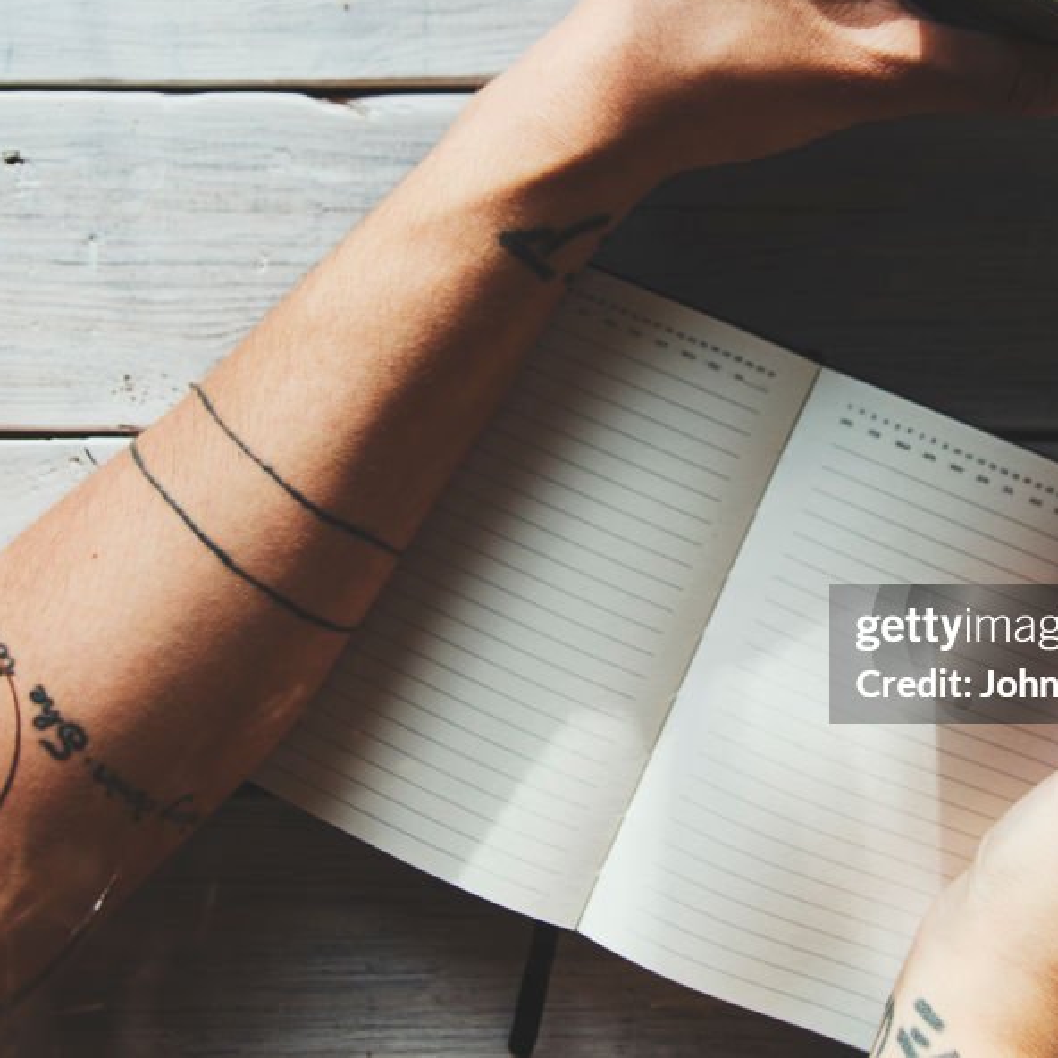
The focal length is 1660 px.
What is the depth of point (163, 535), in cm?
47.0
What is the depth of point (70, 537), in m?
0.481
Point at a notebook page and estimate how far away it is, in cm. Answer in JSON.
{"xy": [812, 796], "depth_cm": 50.4}
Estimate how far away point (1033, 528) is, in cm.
50.2
